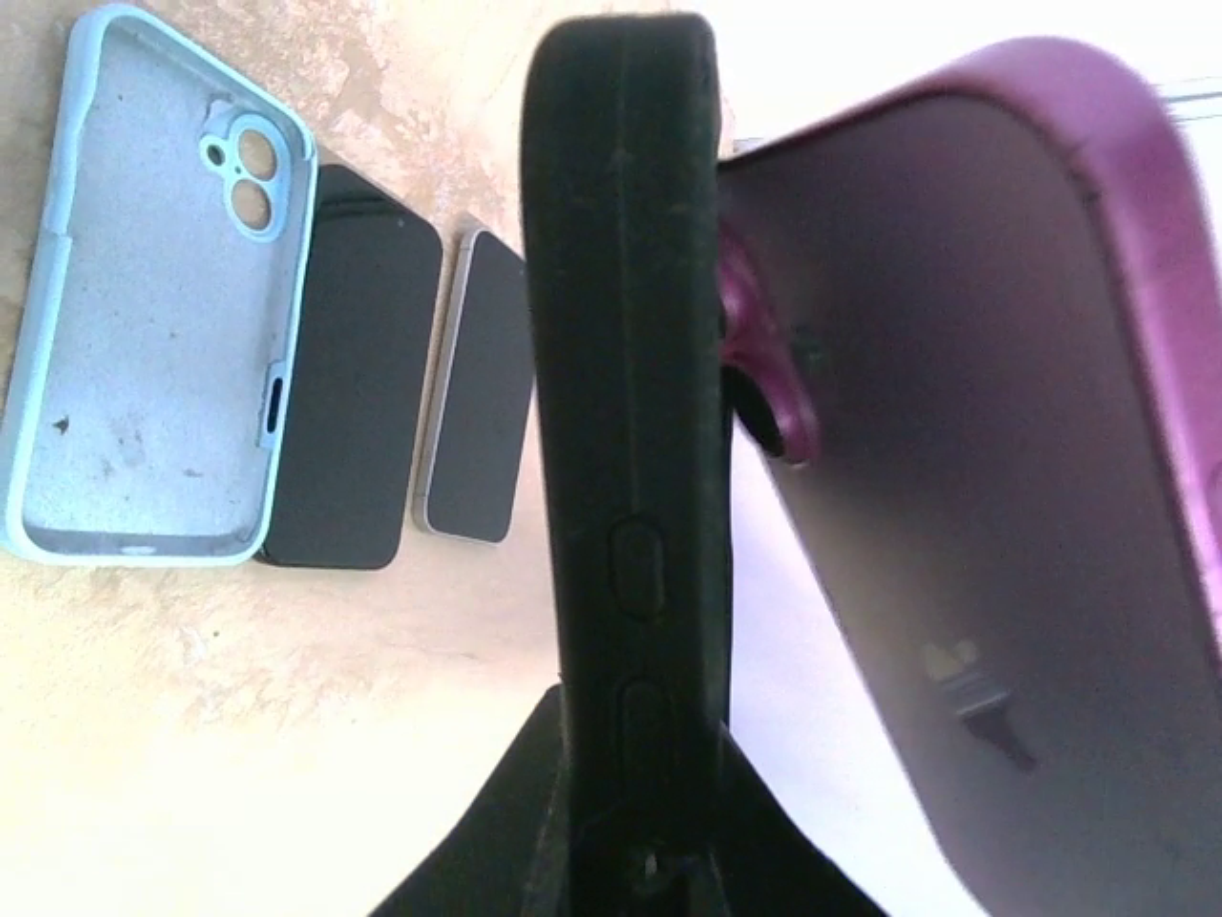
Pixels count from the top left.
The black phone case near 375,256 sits 289 millimetres from the camera.
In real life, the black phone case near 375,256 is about 146 millimetres long.
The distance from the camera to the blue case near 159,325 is 216 millimetres.
